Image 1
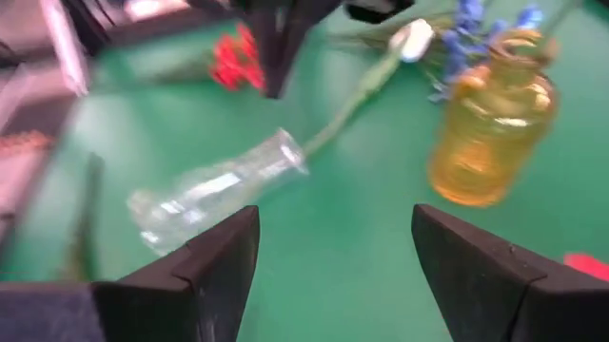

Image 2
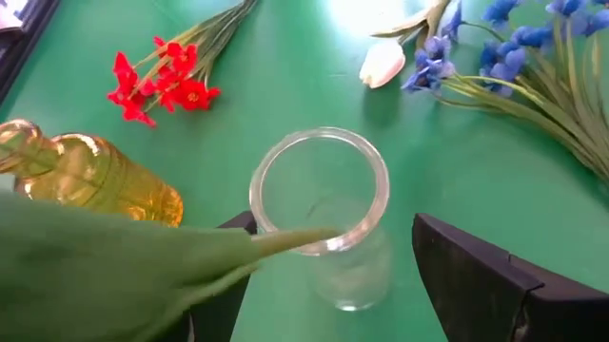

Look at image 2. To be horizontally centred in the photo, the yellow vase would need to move right.
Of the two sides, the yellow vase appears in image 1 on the right.
